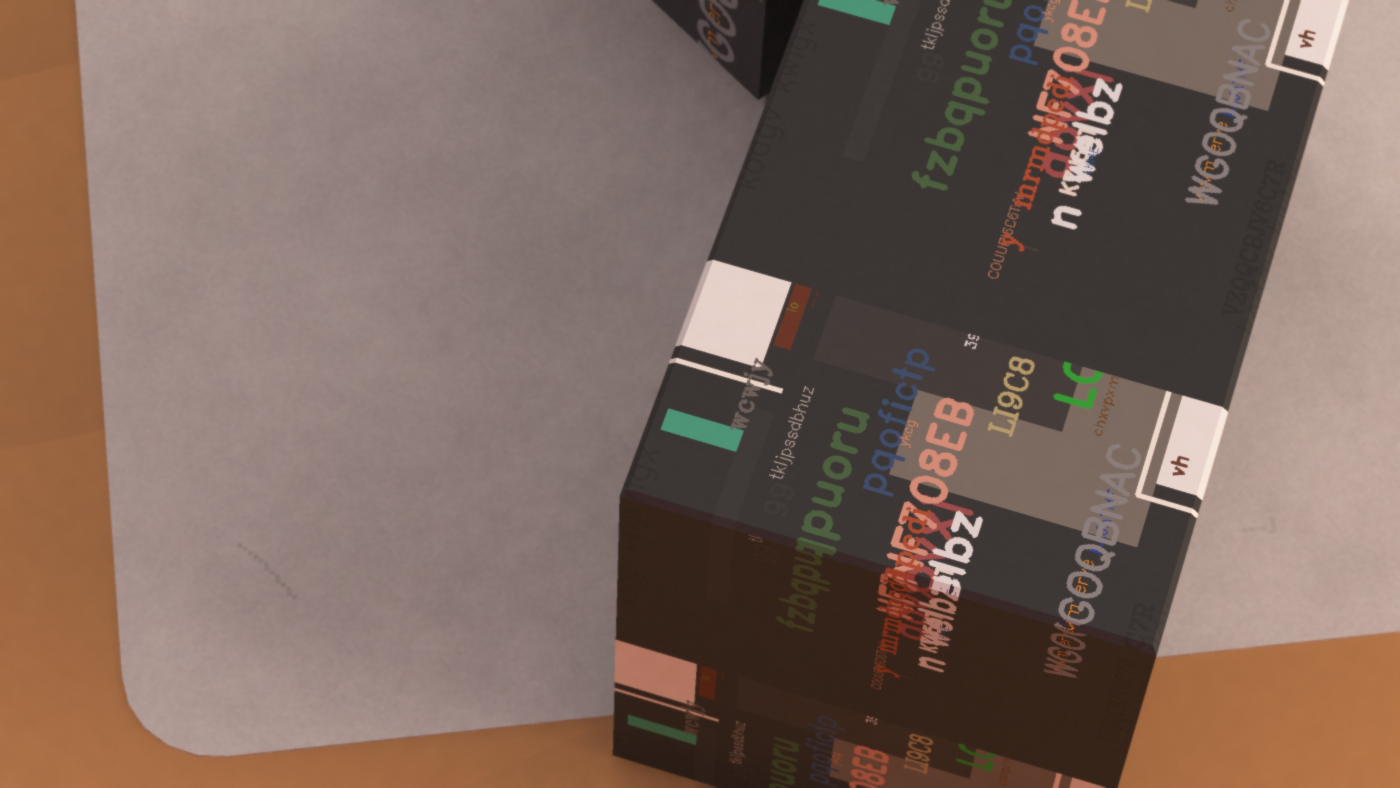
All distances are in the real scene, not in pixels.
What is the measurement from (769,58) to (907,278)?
0.332 ft

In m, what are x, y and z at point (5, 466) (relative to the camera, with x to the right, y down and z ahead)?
(-0.096, 0.010, 0.568)

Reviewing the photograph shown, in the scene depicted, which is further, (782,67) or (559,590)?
(559,590)

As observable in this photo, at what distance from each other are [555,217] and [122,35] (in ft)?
0.231

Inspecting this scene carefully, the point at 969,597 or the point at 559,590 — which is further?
the point at 559,590

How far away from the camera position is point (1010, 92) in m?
0.511

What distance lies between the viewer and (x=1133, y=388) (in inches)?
19.32

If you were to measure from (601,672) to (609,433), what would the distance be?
3.7 centimetres

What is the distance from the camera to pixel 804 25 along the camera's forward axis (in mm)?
515

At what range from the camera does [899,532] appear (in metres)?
0.480

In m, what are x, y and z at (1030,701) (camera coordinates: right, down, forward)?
(0.040, 0.037, 0.495)

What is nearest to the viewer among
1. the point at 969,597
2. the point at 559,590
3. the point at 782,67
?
the point at 969,597

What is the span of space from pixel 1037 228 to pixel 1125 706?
0.195ft

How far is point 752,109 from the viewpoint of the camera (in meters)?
0.599

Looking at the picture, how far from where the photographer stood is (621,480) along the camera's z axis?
56.9cm

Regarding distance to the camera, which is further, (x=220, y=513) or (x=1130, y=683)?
(x=220, y=513)

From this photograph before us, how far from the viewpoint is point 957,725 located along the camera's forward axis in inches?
19.96

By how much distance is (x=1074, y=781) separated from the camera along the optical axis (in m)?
0.510

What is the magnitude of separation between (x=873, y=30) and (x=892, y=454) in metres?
0.060

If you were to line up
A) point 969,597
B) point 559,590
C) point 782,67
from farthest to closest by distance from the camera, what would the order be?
point 559,590
point 782,67
point 969,597

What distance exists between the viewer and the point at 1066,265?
49.9 centimetres

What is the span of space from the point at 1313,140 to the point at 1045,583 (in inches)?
5.66

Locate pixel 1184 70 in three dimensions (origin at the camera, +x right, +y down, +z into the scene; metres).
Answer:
(0.060, -0.040, 0.513)
